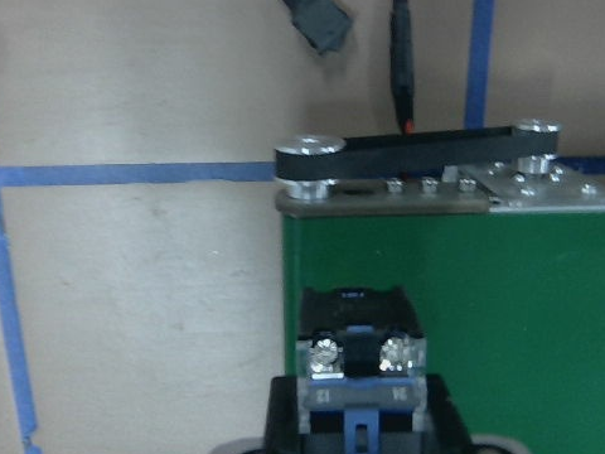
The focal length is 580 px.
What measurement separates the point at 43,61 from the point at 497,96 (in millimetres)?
215

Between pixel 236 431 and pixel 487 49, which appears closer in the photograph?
pixel 487 49

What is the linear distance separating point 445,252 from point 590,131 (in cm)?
11.9

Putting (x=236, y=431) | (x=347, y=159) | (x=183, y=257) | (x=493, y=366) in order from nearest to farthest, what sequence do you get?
(x=347, y=159), (x=493, y=366), (x=183, y=257), (x=236, y=431)

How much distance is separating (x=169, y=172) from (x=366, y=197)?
111 millimetres

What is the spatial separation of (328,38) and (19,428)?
0.891 feet

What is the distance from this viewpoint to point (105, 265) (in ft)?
0.994

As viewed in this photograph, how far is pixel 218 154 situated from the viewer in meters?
0.285

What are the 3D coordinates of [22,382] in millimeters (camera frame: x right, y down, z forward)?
(-153, 85, 325)

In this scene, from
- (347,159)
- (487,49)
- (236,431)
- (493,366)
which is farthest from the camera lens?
(236,431)

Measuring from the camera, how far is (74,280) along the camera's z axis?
1.002 feet

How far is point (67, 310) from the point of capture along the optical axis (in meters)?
0.311

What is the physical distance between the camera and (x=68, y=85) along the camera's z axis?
27.2 cm

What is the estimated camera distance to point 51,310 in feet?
1.020

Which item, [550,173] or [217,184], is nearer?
[550,173]

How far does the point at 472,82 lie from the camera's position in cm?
27.6

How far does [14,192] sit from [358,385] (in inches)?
8.69

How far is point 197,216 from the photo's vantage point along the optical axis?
11.63 inches

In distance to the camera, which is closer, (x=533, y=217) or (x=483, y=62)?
(x=533, y=217)

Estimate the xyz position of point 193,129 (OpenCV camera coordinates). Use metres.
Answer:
(-0.053, -0.047, 0.281)

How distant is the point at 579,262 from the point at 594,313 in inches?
0.97

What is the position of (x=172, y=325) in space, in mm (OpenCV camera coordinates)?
(-70, 53, 316)

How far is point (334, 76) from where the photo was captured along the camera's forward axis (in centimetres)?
27.4
